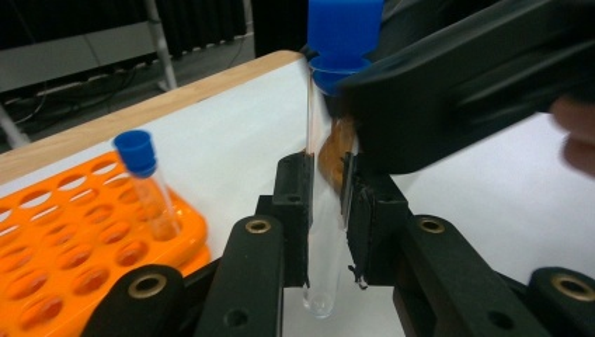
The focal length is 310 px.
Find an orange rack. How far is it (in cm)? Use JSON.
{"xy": [77, 239], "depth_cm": 17.8}
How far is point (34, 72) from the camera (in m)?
1.30
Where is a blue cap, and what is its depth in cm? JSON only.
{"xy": [132, 143], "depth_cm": 13.8}
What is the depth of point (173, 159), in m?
0.32
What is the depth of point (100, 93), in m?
1.77
